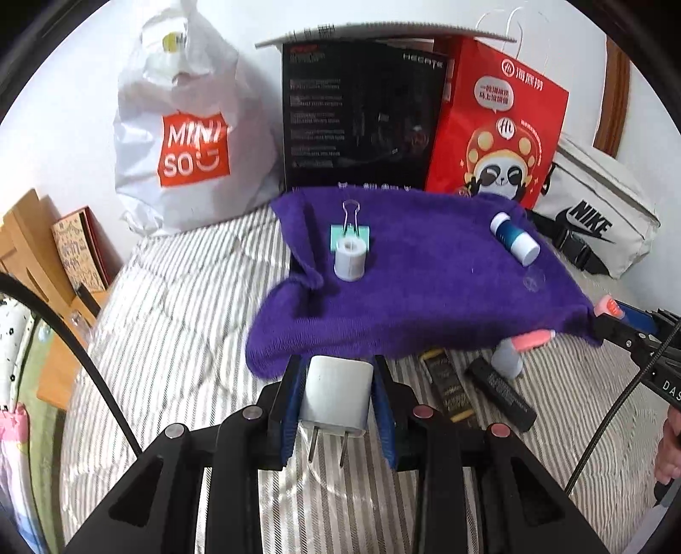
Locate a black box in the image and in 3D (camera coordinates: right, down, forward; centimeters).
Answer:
(362, 115), at (3.3, -22.8, 27.3)

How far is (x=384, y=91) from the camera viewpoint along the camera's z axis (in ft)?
0.82

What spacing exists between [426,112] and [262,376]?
36.1cm

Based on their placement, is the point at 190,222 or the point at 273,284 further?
the point at 190,222

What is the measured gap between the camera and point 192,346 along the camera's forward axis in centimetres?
19.9

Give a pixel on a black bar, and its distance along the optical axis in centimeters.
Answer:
(500, 392), 16.7 centimeters

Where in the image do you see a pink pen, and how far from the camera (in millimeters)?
(532,339), 197 millimeters

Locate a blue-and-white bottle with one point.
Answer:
[513, 239]

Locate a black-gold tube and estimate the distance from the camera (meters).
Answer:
(447, 384), 0.175 meters

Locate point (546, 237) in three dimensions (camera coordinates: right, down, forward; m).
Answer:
(0.381, -0.106, 0.351)

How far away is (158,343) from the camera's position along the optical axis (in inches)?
7.74

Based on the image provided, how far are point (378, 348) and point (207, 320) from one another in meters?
0.15

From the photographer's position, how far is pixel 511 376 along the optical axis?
0.17 m

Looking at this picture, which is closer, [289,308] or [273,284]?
[289,308]

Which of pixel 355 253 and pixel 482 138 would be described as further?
pixel 482 138

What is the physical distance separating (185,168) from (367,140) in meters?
0.23

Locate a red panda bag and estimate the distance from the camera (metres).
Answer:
(498,128), 0.264 metres

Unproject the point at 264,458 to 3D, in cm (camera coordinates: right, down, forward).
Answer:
(-2.1, 4.8, 6.4)

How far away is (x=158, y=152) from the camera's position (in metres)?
0.21

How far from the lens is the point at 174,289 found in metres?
0.24

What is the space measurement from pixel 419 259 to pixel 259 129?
0.24m

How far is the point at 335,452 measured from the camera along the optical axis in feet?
0.49

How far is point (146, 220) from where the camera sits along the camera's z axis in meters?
0.27
